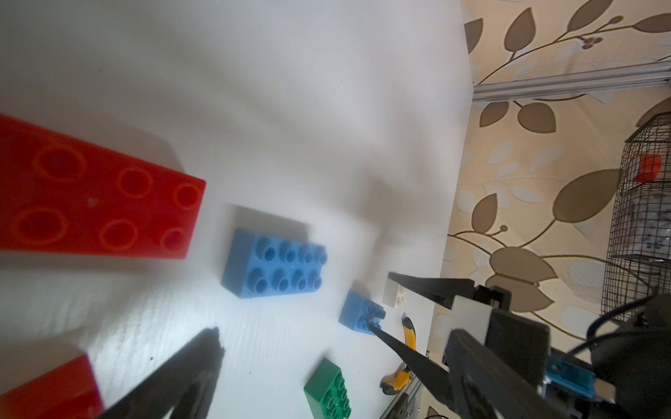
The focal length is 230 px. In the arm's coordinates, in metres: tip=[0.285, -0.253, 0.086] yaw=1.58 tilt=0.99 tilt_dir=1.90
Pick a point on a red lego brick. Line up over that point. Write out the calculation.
Red lego brick: at (87, 199)
Spot straight below the gripper: (255, 299)
Offset right in the image: about -0.054 m
Offset up in the image: about 0.058 m
Image right, in the arm's axes = (cos(yaw), sin(yaw)) = (cos(1.58), sin(1.58)) = (-0.009, 1.000)
Image up, in the arm's axes = (-sin(yaw), cos(yaw)) = (-1.000, -0.009)
Move = offset right * image right + offset up * image up = -0.054 * (-0.009, 1.000) + 0.058 * (-1.000, -0.009) = (-0.058, -0.055) m
Goal = tip + move = (0.285, -0.253) + (-0.058, -0.055) = (0.227, -0.308) m
Distance to move = sqrt((-0.058)^2 + (-0.055)^2) = 0.080 m
Lined up to begin with (within 0.02 m)? 0.080 >= 0.02, so no
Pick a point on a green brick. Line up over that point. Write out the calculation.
Green brick: at (325, 390)
Spot straight below the gripper: (255, 299)
Offset right in the image: about 0.065 m
Offset up in the image: about -0.116 m
Image right, in the arm's axes = (cos(yaw), sin(yaw)) = (cos(1.58), sin(1.58)) = (-0.009, 1.000)
Image up, in the arm's axes = (-sin(yaw), cos(yaw)) = (-1.000, -0.009)
Move = offset right * image right + offset up * image up = 0.065 * (-0.009, 1.000) + (-0.116) * (-1.000, -0.009) = (0.115, 0.066) m
Goal = tip + move = (0.285, -0.253) + (0.115, 0.066) = (0.400, -0.187) m
Distance to move = sqrt(0.115^2 + 0.066^2) = 0.133 m
Lined up to begin with (within 0.02 m)? 0.133 >= 0.02, so no
